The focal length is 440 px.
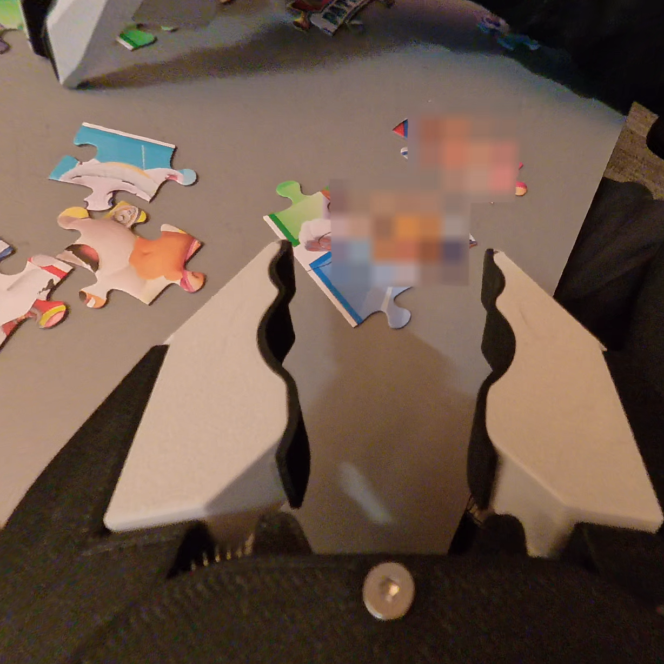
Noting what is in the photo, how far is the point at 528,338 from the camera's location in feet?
0.29

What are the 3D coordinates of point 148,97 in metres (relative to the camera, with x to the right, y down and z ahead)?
(-0.084, -0.113, 0.211)

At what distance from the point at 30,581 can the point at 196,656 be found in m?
0.03

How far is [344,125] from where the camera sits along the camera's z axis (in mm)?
220

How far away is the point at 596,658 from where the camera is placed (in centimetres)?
4.5

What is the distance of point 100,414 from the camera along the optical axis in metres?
0.09

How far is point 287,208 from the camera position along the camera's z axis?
0.20m

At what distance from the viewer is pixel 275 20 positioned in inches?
9.55

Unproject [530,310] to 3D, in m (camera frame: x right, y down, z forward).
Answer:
(0.048, -0.006, 0.097)

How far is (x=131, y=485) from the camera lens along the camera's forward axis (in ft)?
0.24

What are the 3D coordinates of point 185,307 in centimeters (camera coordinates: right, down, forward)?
(-5.3, -1.1, 17.5)

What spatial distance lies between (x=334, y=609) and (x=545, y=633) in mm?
23

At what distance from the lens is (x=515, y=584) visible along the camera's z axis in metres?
0.05

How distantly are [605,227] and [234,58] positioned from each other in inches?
10.21

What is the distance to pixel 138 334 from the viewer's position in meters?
0.17
